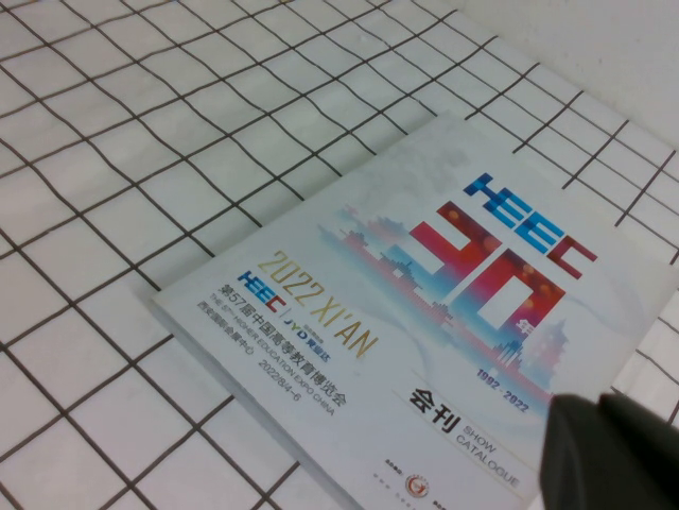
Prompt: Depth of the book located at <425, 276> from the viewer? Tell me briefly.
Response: Roughly 41.3 cm.

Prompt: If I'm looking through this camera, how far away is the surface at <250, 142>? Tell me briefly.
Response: Close to 46.2 cm.

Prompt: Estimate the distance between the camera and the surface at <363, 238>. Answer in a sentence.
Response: Its depth is about 42.0 cm.

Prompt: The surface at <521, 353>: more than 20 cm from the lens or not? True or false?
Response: true

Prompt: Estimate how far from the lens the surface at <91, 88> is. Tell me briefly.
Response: Roughly 45.4 cm.

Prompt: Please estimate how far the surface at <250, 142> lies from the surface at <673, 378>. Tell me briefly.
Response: Roughly 32.5 cm in a straight line.

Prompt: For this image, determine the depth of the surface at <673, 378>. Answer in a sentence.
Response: It's 41.9 cm away.

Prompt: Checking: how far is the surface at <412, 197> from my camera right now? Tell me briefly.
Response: 45.4 cm, roughly.

